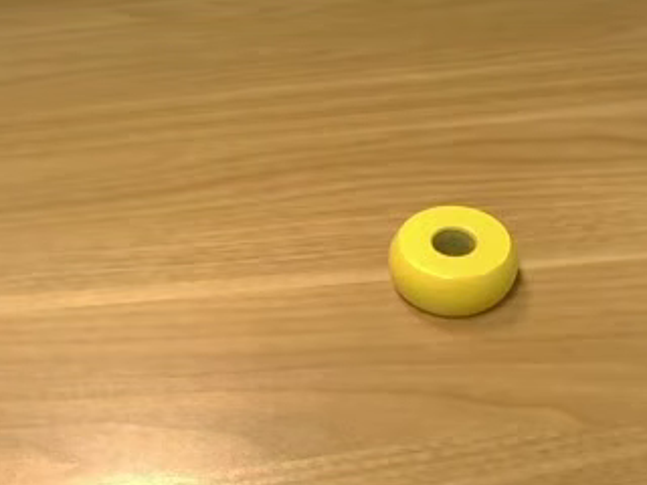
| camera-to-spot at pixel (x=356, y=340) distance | 29 cm. |
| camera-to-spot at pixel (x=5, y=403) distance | 27 cm. |
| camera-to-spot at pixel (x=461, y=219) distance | 31 cm. |
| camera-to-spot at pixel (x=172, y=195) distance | 36 cm. |
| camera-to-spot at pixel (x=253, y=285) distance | 31 cm. |
